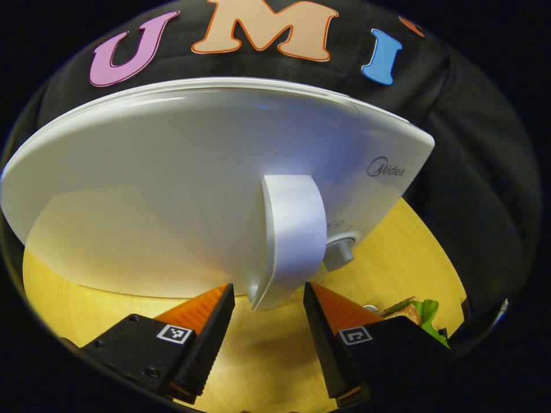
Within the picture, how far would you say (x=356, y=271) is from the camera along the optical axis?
0.257 m

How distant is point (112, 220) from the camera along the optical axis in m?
0.069

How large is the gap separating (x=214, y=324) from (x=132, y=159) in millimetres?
100

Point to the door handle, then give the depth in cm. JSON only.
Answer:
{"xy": [287, 238], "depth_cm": 6.2}

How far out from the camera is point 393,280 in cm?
24.2

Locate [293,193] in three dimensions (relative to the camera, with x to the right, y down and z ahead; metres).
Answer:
(0.006, -0.005, 0.067)

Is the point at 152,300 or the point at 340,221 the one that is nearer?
the point at 340,221

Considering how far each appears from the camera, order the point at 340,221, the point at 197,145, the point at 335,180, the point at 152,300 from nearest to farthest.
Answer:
the point at 197,145
the point at 335,180
the point at 340,221
the point at 152,300

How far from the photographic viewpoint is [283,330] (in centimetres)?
17.1

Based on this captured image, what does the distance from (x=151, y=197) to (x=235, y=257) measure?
69 mm

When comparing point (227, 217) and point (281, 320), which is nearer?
point (227, 217)

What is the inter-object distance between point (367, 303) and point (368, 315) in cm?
18.0

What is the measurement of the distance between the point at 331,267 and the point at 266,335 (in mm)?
130

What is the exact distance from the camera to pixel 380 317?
0.071m

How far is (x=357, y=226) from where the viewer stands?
11.7 cm

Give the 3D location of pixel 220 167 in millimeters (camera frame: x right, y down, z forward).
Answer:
(-20, -16, 64)

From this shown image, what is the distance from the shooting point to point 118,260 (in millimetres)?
95

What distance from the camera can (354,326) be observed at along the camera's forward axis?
68mm

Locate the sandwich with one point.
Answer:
(416,314)
